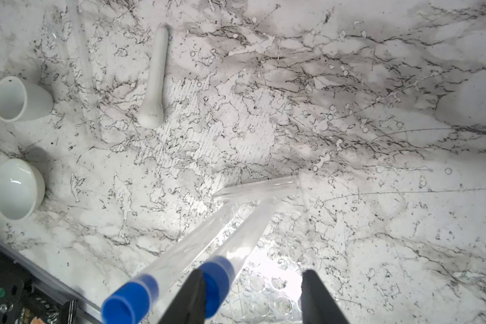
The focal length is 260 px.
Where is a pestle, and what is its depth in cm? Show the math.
Location: (150, 116)
Edge pixels: (150, 128), (154, 33)
Apparent span = sqrt((154 - 150)^2 + (128 - 33)^2) = 95 px
Physical span ≈ 9.1 cm
Distance = focal length * physical span / apparent span = 260 * 9.1 / 95 = 24.9 cm
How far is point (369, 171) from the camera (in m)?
0.238
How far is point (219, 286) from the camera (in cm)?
9.8
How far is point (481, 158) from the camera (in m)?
0.221
